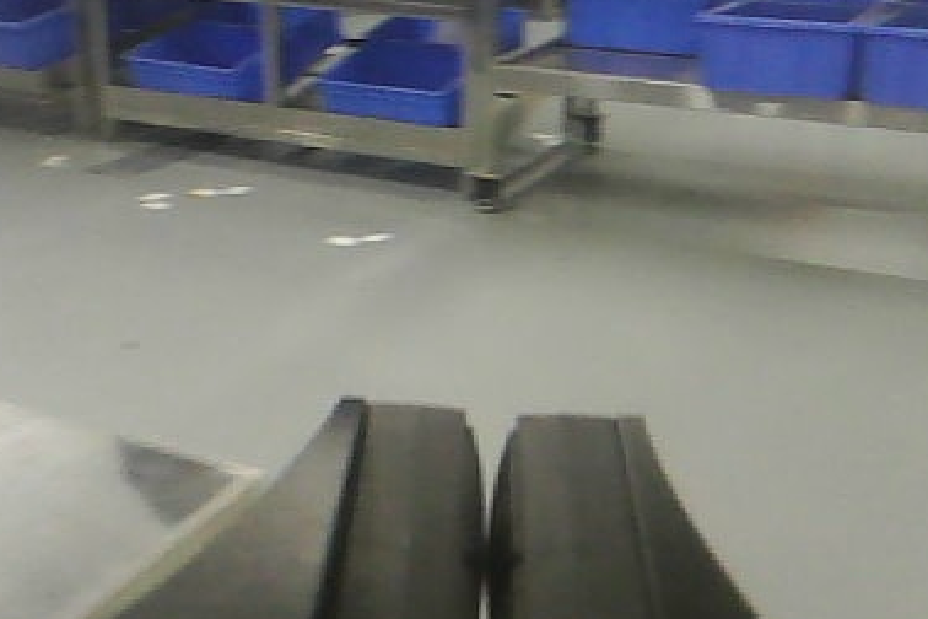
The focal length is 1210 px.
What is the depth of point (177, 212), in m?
2.949
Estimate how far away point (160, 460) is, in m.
0.551
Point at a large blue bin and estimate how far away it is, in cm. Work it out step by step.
Pixel: (779, 42)
Edge pixels: (700, 38), (857, 45)
Apparent size = √((857 − 700)² + (45 − 38)²) = 157 px
Physical size ≈ 32.2 cm
Distance from the camera = focal length × physical size ÷ apparent size = 1210 × 32.2 ÷ 157 = 248.2 cm
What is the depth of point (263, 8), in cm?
308.7
